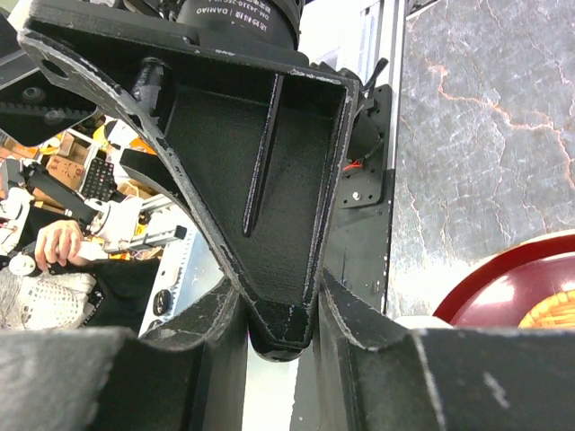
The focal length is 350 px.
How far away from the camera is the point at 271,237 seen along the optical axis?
0.108 m

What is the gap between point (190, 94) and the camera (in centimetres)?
11.5

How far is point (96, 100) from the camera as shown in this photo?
0.385ft

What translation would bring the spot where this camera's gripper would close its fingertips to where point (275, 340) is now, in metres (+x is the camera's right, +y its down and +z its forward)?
(-0.001, 0.013, -0.054)

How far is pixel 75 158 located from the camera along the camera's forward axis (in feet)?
9.776

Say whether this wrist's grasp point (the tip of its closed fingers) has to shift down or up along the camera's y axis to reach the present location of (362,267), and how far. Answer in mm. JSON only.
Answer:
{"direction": "down", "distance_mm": 44}

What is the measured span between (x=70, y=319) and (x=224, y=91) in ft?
3.375

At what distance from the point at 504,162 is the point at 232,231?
0.373 metres

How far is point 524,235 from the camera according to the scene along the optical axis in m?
0.335

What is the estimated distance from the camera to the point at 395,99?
519 millimetres

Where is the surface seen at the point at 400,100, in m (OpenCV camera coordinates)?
(0.167, -0.170, 0.511)

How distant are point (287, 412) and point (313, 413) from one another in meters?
0.439

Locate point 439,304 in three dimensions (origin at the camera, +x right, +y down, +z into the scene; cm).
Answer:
(14.9, 8.6, 33.9)

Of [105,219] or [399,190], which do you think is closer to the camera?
[399,190]

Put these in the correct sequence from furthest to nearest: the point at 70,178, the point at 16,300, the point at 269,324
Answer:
the point at 70,178
the point at 16,300
the point at 269,324

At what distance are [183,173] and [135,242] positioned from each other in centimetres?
93.0

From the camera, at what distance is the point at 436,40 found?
0.507m

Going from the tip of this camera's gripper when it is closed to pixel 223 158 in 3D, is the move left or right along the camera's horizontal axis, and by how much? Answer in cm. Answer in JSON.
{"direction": "left", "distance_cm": 1.8}

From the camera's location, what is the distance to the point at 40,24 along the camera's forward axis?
10.0 centimetres

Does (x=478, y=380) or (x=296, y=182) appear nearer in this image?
(x=478, y=380)

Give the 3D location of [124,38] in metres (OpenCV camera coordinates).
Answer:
(-0.047, -0.052, 0.101)

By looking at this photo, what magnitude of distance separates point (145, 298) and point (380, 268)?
2.572 feet

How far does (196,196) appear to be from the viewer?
104 mm

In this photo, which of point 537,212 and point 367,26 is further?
point 367,26

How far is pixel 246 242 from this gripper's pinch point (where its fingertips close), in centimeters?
4.5

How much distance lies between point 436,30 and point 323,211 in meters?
0.534

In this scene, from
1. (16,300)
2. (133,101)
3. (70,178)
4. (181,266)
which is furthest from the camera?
(70,178)
